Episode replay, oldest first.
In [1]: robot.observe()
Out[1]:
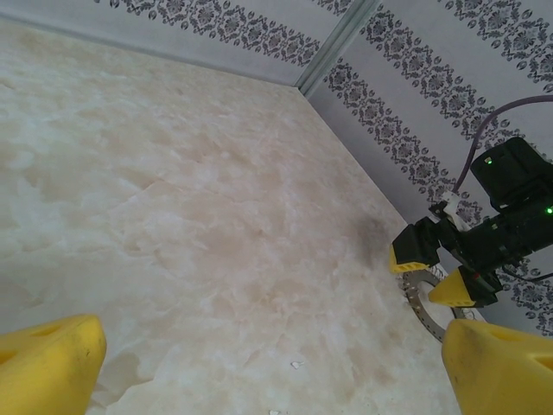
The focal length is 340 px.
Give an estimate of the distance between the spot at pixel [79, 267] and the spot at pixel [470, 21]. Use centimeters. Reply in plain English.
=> Roughly 74.8 centimetres in a straight line.
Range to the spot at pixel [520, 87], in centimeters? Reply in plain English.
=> It's roughly 58.7 centimetres from the lens.
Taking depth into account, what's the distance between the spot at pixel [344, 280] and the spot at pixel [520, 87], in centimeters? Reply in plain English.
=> roughly 47.8 centimetres
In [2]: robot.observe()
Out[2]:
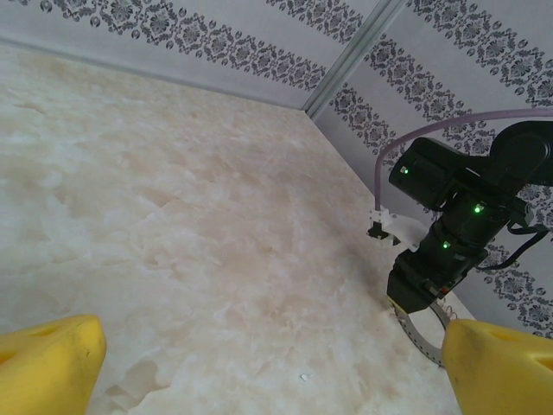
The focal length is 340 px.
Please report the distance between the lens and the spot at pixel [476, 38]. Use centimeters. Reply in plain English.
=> Roughly 64.9 centimetres.
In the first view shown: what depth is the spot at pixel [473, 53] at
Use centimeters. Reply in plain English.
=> Roughly 62.8 centimetres.
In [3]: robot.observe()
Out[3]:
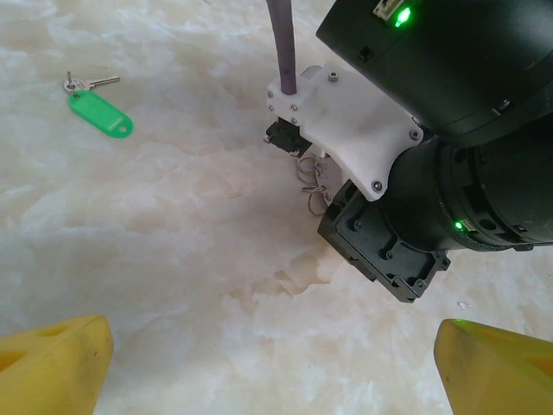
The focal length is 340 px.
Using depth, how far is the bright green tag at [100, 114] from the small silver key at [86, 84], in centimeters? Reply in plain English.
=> Estimated: 3.4 centimetres.
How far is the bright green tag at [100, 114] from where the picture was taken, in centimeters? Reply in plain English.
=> Roughly 24.6 centimetres from the viewpoint.
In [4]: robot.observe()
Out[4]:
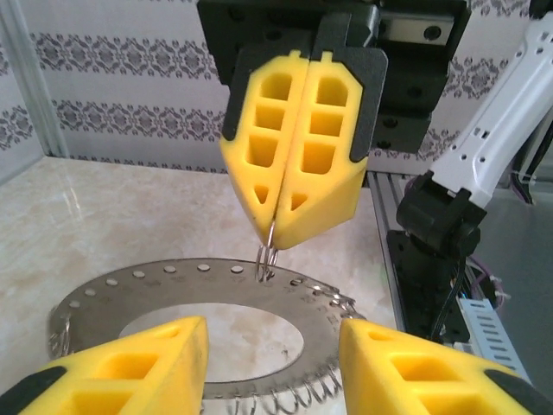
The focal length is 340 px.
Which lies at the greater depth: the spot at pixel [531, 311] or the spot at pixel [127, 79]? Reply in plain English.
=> The farther one is the spot at pixel [127, 79].
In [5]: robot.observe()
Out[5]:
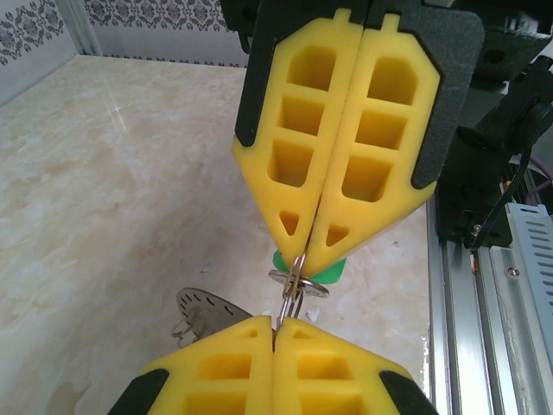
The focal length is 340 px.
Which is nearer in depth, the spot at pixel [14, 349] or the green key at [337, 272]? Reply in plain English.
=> I'd say the green key at [337, 272].
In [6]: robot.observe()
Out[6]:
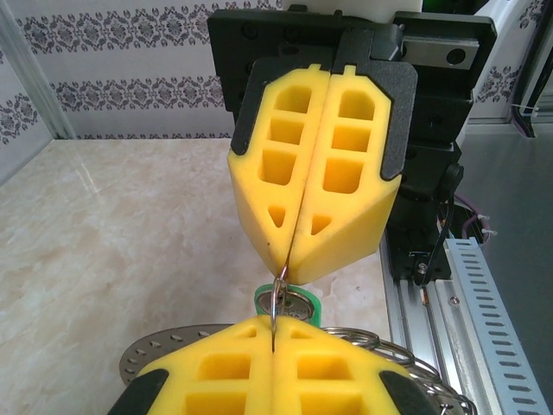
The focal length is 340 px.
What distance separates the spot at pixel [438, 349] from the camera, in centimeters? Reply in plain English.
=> Somewhere near 35.3 centimetres.
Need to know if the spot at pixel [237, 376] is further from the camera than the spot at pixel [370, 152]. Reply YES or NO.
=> NO
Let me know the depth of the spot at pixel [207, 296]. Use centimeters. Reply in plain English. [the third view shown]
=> The depth is 21.9 centimetres.
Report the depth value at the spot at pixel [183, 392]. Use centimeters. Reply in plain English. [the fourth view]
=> Looks like 7.2 centimetres.
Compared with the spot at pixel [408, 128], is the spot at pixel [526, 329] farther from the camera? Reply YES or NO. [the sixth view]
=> YES
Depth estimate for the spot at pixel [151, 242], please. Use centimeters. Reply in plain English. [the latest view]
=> It's about 50.9 centimetres away.
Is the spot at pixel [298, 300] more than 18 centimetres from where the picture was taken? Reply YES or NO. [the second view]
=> YES
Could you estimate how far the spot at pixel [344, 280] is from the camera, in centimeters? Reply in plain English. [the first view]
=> I'd say 44.7 centimetres.
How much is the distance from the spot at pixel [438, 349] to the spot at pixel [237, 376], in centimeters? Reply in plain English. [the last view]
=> Looks like 35.1 centimetres.
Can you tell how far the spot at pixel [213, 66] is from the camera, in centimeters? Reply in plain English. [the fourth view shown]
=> I'd estimate 65.9 centimetres.
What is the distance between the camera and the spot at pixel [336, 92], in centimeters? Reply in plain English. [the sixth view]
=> 10.5 centimetres.
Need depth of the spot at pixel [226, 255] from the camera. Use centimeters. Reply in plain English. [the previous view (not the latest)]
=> The spot at pixel [226, 255] sits about 35.7 centimetres away.
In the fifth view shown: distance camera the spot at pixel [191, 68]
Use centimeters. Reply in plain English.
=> Close to 65.9 centimetres.
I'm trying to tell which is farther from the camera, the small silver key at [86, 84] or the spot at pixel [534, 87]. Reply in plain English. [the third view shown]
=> The small silver key at [86, 84] is farther.
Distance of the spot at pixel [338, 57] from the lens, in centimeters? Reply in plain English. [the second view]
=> The depth is 81.8 centimetres.
